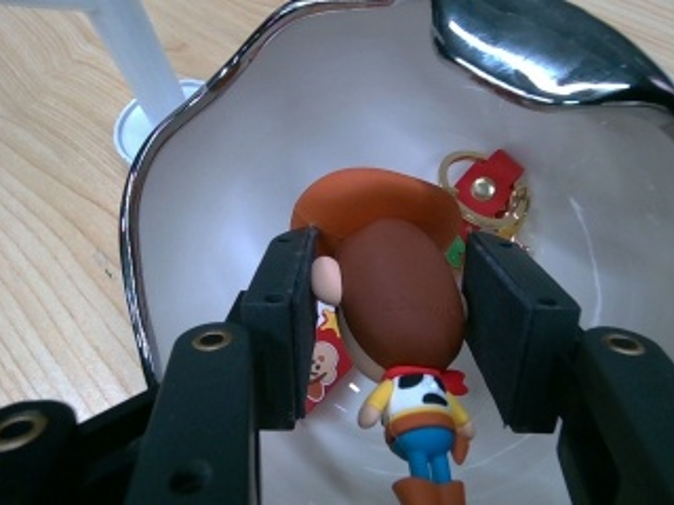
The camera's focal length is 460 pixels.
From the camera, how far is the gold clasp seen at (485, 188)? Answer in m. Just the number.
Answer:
0.148
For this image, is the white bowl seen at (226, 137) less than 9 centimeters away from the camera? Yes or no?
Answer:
no
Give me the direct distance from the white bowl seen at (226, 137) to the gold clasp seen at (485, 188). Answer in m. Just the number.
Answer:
0.083
